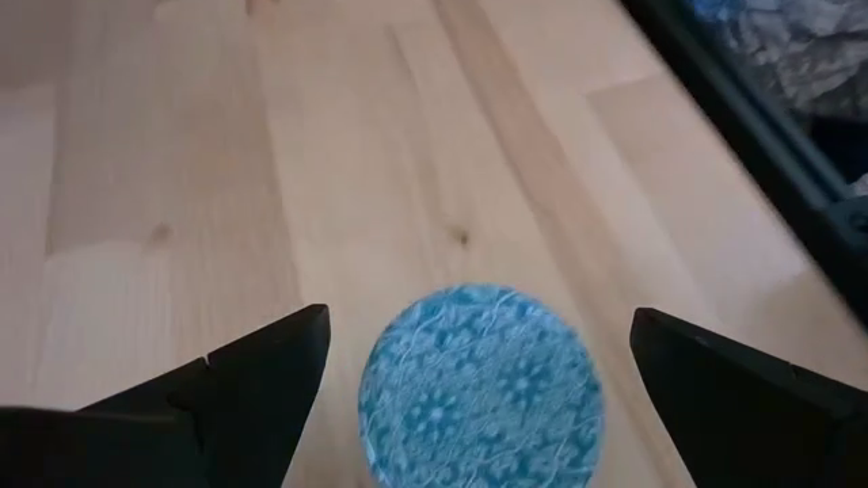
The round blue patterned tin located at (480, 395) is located 1.8cm from the end effector's fingertips.
